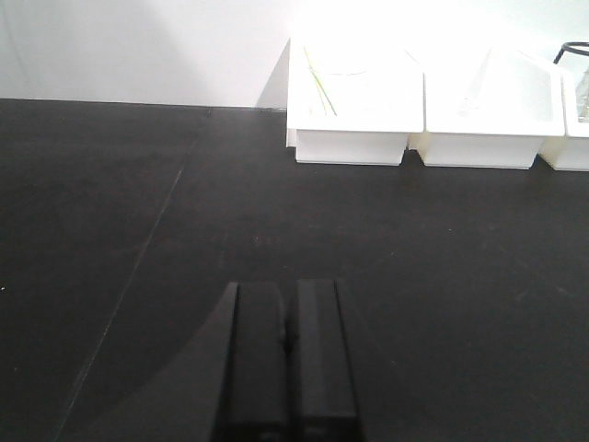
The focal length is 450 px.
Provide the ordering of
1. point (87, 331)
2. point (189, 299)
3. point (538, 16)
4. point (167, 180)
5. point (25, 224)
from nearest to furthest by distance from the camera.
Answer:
point (87, 331)
point (189, 299)
point (25, 224)
point (167, 180)
point (538, 16)

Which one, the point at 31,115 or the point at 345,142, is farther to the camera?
the point at 31,115

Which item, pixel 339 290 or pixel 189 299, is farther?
pixel 189 299

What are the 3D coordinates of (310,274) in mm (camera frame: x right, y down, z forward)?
(22, 61, 379)

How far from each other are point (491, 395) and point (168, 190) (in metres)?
0.357

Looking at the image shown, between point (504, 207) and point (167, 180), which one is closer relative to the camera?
point (504, 207)

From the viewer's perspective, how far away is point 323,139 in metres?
0.537

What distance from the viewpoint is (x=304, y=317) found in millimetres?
94

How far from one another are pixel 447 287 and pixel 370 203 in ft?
0.449

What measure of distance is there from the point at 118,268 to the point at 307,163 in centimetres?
26.4

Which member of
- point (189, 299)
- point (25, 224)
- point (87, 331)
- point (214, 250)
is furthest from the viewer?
point (25, 224)

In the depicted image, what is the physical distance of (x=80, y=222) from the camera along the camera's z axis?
0.439m

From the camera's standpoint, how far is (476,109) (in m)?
0.705

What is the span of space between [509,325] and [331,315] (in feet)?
0.965

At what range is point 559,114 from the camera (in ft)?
1.689

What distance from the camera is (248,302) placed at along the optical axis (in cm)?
10.3

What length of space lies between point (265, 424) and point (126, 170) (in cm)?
50.2

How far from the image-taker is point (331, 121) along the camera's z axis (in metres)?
0.516

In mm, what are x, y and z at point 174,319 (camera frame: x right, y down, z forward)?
(-80, 85, 334)

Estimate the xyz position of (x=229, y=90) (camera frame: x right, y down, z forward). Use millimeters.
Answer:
(-87, -179, 729)

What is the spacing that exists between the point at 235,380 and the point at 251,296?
0.027 metres

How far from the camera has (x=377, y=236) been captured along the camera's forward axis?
1.408ft

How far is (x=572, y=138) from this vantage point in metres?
0.525
